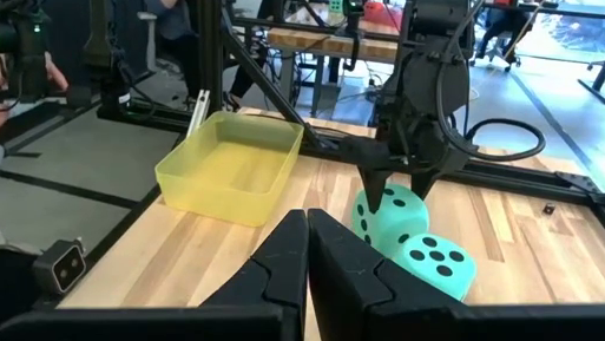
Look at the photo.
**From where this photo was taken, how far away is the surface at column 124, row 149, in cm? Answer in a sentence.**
In camera coordinates, the surface at column 124, row 149 has a depth of 248.9 cm.

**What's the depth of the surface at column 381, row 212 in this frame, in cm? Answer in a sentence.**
The photo places the surface at column 381, row 212 at a depth of 50.8 cm.

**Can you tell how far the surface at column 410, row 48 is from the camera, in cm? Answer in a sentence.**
Relative to the camera, the surface at column 410, row 48 sits at a depth of 44.0 cm.

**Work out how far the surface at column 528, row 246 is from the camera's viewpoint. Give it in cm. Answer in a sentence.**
Measured from the camera, the surface at column 528, row 246 is 60.5 cm away.

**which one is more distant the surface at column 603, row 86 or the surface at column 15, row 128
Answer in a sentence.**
Of the two, the surface at column 603, row 86 and the surface at column 15, row 128, the farther is the surface at column 603, row 86.

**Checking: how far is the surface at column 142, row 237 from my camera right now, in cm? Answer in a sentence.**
The camera depth at the surface at column 142, row 237 is 53.6 cm.

